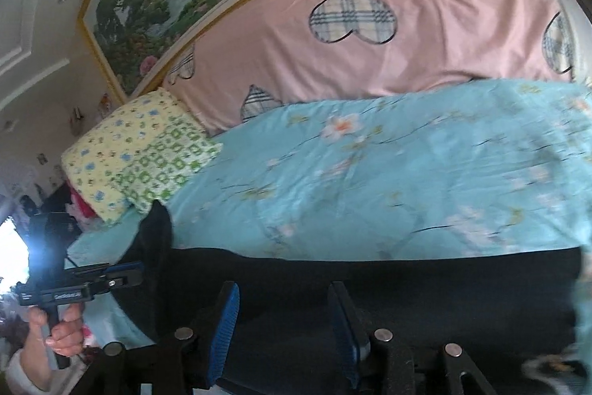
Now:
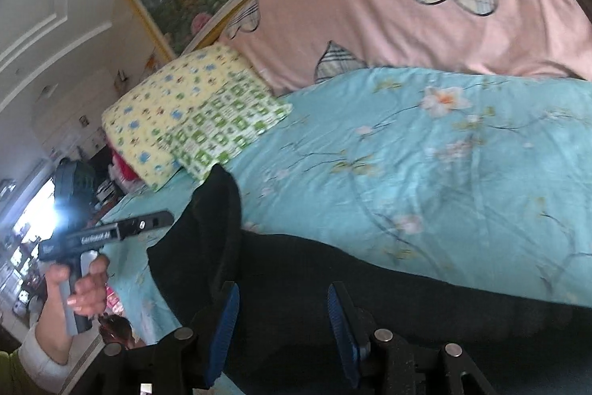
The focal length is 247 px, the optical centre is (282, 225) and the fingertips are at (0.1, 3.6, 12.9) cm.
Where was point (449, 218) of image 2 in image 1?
[316, 221]
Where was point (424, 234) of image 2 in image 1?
[295, 235]
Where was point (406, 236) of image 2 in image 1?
[284, 239]
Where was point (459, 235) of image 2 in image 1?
[319, 232]
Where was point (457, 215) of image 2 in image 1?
[323, 218]
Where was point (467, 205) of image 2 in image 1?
[331, 210]
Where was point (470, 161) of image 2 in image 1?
[345, 176]
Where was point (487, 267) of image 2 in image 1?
[334, 250]
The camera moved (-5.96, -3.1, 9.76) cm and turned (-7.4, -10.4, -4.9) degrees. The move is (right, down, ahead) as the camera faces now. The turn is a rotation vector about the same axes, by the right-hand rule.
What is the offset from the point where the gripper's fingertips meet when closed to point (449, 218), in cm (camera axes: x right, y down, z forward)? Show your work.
In image 1: (316, 221)
Lens distortion: too large to triangulate
Estimated depth ~ 19.4 cm
Right of the camera ~ 15.8 cm
Down from the camera ~ -0.6 cm
From the fingertips = (right, down, depth) - fingertips = (15.8, -0.6, 19.4) - (0.1, 3.6, 12.9) = (15.7, -4.2, 6.5) cm
Would closing now pinch that exact spot? no
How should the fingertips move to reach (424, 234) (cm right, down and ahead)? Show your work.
In image 1: (295, 235)
Lens distortion: too large to triangulate
Estimated depth ~ 20.3 cm
Right of the camera ~ 13.2 cm
Down from the camera ~ 0.9 cm
From the fingertips = (right, down, depth) - fingertips = (13.2, 0.9, 20.3) - (0.1, 3.6, 12.9) = (13.1, -2.7, 7.4) cm
Would closing now pinch that exact spot? no
